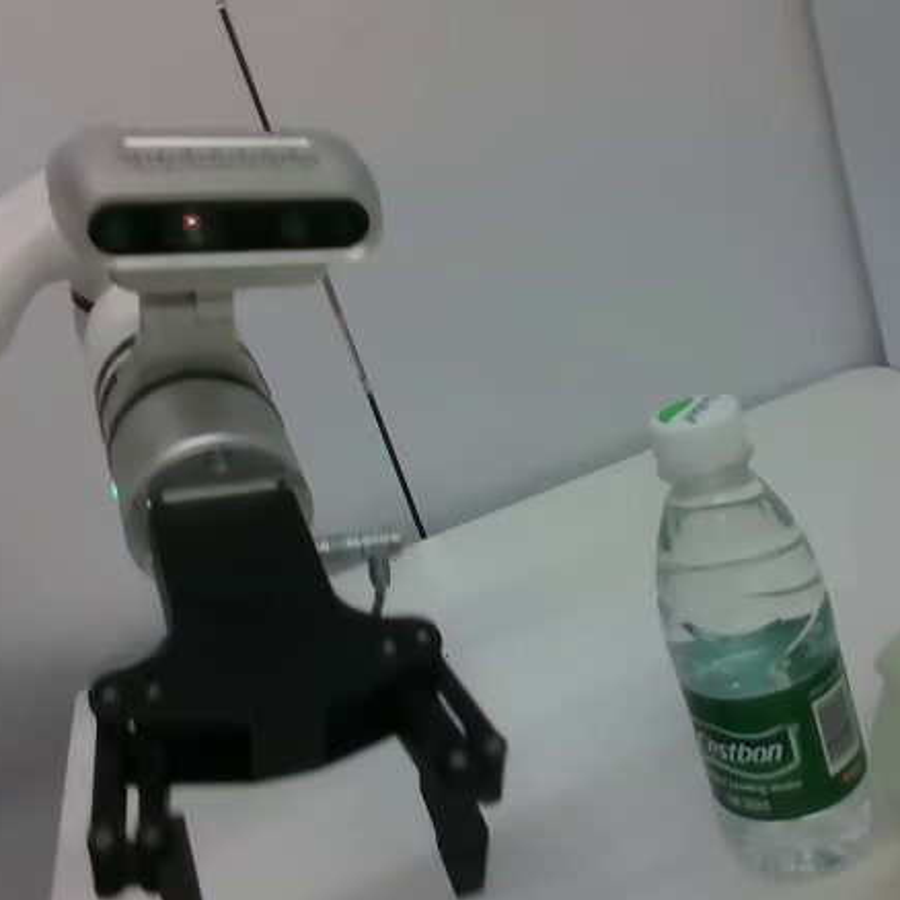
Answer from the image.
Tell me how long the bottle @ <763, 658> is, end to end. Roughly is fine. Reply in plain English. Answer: Maybe 0.18 m.
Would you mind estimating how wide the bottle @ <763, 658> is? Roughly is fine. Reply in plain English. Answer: Maybe 0.06 m.
